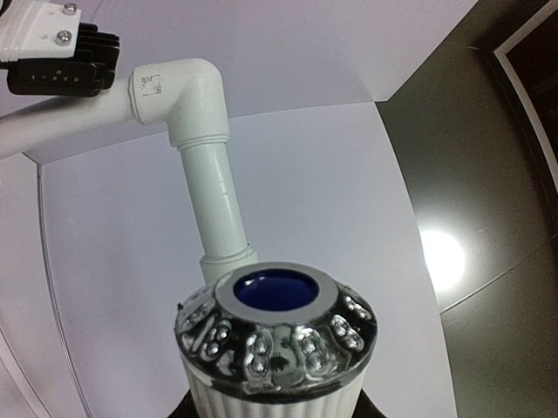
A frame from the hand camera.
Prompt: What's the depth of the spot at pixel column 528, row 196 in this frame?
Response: Approximately 98.1 centimeters.

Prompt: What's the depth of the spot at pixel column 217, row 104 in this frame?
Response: Approximately 15.4 centimeters.

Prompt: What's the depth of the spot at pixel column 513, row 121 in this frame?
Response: Approximately 107.7 centimeters.

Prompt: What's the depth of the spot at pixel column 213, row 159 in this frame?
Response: Approximately 15.6 centimeters.

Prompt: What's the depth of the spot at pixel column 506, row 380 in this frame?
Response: Approximately 77.2 centimeters.

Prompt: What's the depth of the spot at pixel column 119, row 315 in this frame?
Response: Approximately 56.9 centimeters.

